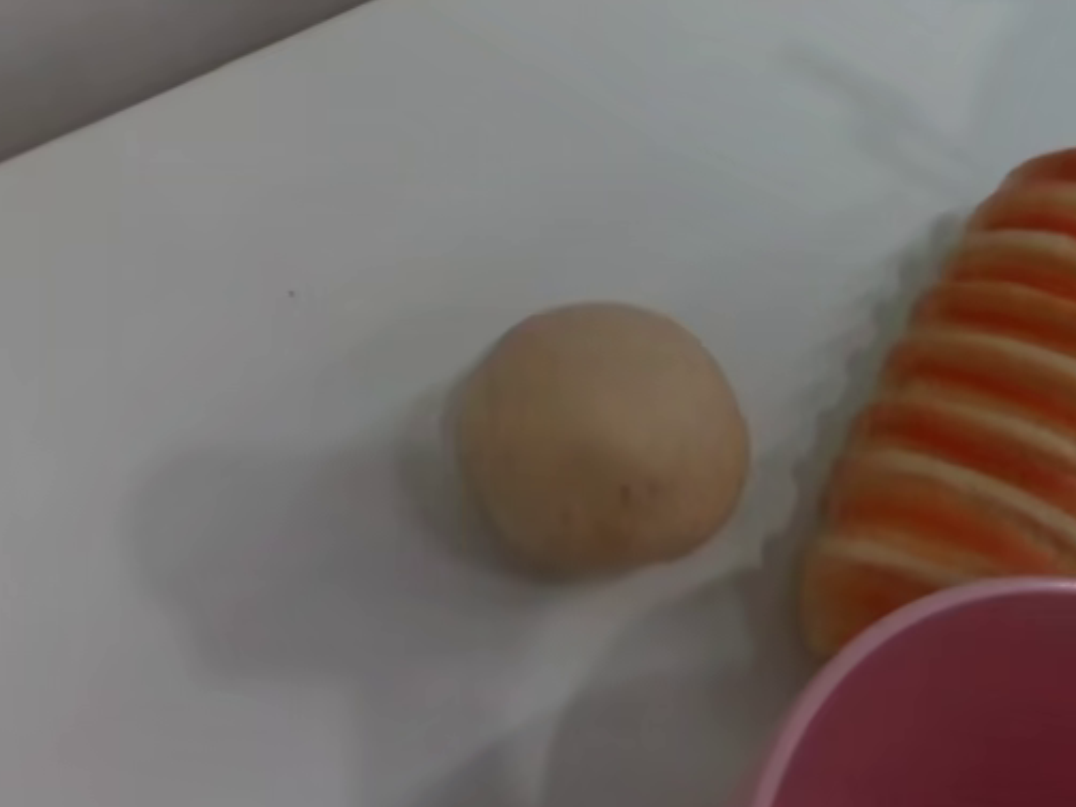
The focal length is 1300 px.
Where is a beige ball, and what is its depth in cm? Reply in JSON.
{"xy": [600, 435], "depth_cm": 26.7}
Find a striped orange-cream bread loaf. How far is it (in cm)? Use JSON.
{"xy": [961, 403], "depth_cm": 27.4}
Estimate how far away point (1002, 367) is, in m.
0.27
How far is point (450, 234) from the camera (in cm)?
34.0
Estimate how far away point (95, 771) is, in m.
0.27
